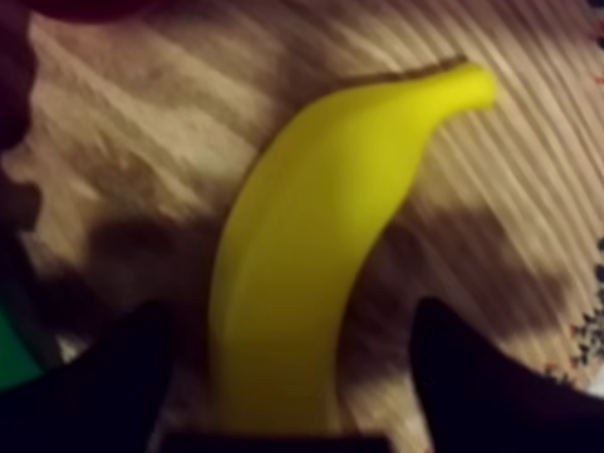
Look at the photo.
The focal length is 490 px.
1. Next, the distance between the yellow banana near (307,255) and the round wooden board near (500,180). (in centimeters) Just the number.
6.3
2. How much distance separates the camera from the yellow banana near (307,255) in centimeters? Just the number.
10.1
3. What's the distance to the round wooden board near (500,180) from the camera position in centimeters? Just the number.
12.7
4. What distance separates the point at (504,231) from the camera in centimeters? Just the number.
13.1
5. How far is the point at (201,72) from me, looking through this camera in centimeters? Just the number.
11.8
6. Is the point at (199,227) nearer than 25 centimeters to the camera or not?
yes
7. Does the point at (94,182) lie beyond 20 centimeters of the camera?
no
